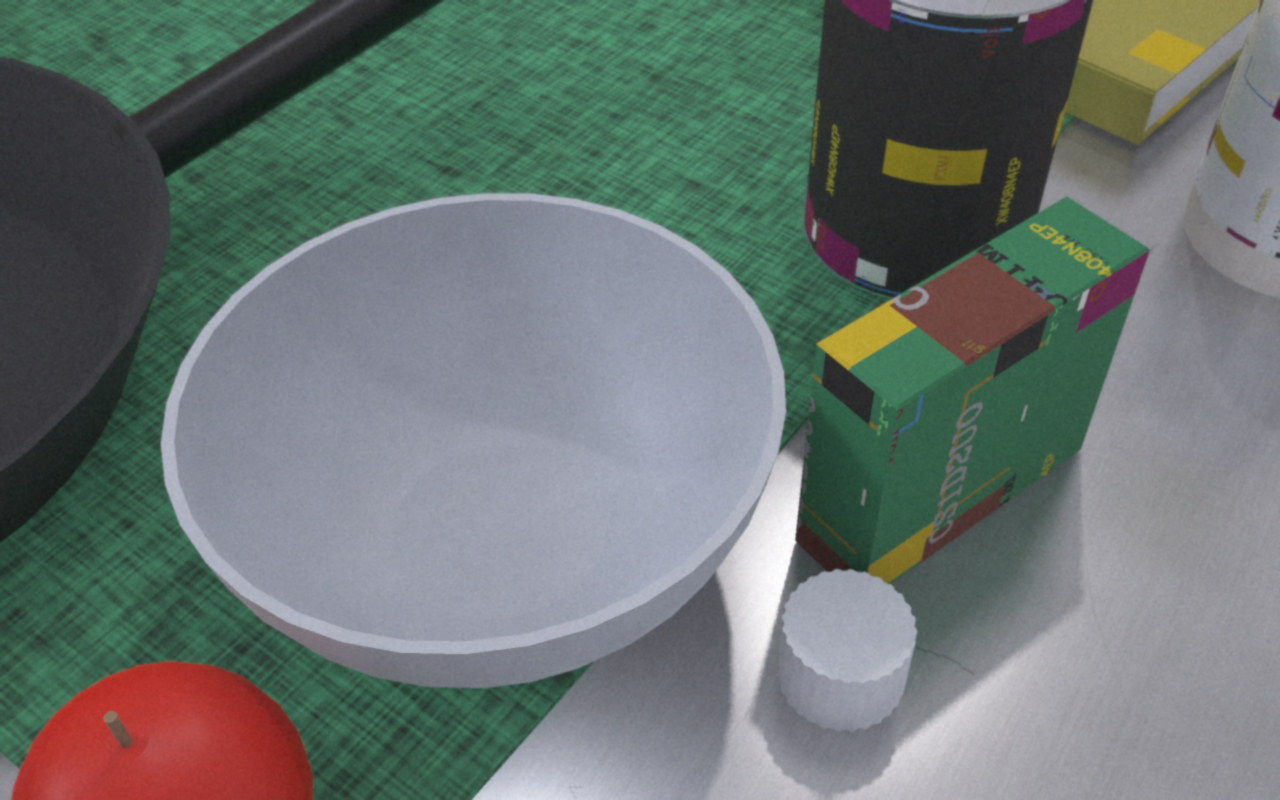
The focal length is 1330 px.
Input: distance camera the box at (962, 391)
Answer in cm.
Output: 30.8 cm.
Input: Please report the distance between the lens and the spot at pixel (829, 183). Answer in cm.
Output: Depth: 40.9 cm.
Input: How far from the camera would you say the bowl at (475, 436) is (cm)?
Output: Depth: 38.3 cm.
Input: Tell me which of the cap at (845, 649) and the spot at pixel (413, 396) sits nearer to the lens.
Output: Closer: the cap at (845, 649)
